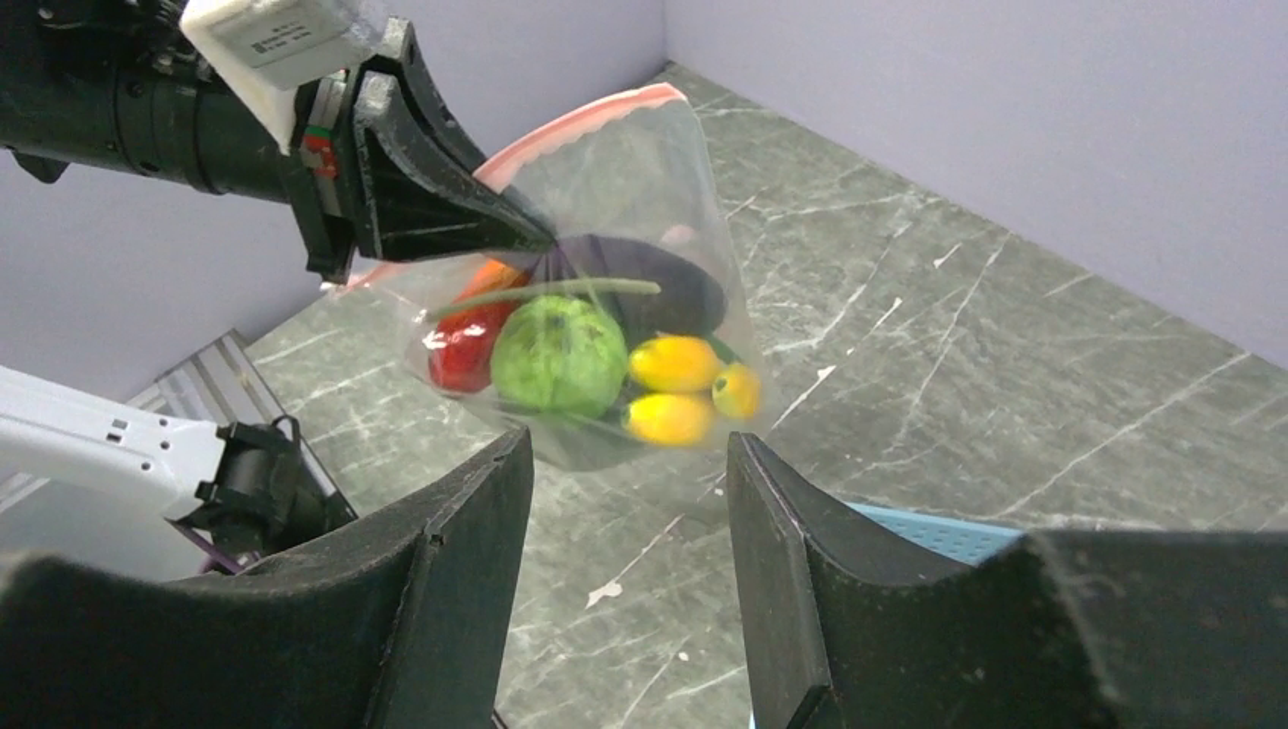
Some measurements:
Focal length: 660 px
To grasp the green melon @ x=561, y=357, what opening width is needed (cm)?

7.2 cm

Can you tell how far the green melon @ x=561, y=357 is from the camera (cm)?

33.8 cm

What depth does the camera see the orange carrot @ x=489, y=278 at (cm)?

35.6 cm

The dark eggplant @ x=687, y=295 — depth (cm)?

36.2 cm

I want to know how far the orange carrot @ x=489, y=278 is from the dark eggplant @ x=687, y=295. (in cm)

10.7 cm

